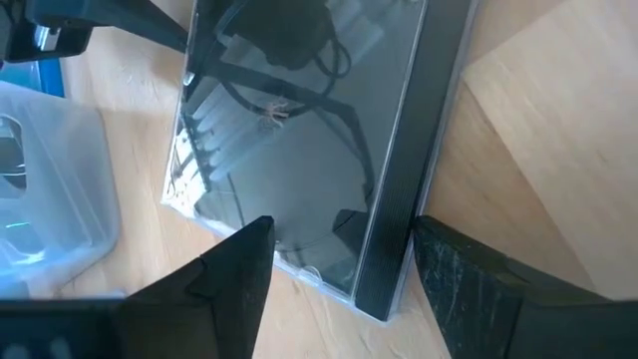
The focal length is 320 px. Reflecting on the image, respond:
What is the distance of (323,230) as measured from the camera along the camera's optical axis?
12.6 cm

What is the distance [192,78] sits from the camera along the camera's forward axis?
172 millimetres

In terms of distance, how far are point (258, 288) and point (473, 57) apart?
3.72 inches

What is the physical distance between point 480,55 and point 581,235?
0.194 ft

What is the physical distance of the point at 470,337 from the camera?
7.8cm

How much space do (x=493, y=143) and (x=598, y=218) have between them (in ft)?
0.11

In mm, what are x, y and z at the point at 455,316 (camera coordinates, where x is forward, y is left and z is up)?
(84, -36, -36)

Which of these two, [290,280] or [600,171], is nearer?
[600,171]

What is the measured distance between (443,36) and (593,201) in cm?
6.3

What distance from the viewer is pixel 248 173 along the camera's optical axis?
0.490ft

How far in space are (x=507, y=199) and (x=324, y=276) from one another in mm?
69

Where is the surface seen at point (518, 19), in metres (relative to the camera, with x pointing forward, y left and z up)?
(0.095, -0.059, 0.048)

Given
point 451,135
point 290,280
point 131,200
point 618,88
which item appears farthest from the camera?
point 131,200

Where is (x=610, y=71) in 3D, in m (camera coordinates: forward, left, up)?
(0.082, -0.075, 0.028)

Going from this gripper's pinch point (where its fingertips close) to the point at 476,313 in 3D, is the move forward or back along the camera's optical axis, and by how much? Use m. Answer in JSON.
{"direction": "back", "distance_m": 0.034}

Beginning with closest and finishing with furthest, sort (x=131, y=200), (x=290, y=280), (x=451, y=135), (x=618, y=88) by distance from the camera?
(x=618, y=88), (x=451, y=135), (x=290, y=280), (x=131, y=200)

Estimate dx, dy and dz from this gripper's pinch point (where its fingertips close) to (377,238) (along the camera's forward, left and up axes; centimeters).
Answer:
(0.4, -1.0, -0.2)

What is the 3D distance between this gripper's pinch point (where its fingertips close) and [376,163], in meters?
0.03

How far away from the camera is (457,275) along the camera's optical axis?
0.08 m

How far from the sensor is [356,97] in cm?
11.8

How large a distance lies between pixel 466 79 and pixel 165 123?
190 millimetres

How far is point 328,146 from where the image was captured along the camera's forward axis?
0.12m

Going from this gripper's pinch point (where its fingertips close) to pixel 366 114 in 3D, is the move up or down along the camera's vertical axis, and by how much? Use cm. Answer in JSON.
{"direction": "up", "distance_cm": 4.2}

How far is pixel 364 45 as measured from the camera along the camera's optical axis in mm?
116

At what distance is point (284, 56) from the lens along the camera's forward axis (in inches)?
5.38

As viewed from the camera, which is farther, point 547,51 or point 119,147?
point 119,147

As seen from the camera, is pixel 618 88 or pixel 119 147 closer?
pixel 618 88
